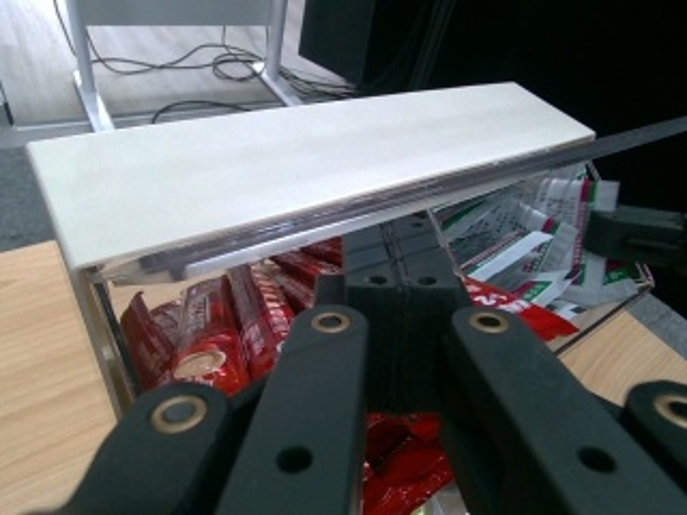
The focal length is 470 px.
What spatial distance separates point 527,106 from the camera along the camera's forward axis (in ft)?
0.871

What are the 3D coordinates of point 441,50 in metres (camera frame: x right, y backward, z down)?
(0.312, -1.469, -0.660)

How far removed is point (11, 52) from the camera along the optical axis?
6.032 feet

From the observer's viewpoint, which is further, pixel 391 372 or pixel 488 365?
pixel 391 372

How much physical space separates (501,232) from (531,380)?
0.181 meters

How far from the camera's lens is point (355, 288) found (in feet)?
0.299

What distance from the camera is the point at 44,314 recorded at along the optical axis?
0.388 m

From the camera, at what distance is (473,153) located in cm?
21.2

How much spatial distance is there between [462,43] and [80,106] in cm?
135.0

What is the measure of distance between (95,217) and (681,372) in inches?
22.99

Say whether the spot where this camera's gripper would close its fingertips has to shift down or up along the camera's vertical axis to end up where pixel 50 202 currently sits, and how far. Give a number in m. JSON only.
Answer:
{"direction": "up", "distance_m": 0.022}

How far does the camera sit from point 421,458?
0.141m

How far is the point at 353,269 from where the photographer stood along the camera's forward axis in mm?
98

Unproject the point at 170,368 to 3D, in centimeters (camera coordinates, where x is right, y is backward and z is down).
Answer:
(-5.7, -15.4, 3.6)

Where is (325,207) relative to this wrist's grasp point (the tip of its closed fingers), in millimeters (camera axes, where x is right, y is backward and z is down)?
(-19, -52, -24)

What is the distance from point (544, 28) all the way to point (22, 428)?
4.436ft

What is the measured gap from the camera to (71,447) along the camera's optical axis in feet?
1.054

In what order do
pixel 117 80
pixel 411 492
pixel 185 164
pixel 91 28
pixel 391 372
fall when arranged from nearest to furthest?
pixel 391 372, pixel 411 492, pixel 185 164, pixel 117 80, pixel 91 28

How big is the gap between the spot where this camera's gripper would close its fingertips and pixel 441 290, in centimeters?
2.4

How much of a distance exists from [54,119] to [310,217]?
1.801m

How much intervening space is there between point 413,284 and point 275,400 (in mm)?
40

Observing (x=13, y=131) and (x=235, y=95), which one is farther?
(x=235, y=95)

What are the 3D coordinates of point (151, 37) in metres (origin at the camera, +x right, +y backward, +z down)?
(-0.913, -2.209, -1.048)

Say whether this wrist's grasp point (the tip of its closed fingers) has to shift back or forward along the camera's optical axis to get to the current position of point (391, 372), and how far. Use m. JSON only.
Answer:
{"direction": "back", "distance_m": 0.020}

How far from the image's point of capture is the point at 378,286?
9.0cm

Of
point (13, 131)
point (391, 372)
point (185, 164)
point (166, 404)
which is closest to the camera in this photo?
point (166, 404)

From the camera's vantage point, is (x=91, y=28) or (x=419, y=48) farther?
(x=91, y=28)
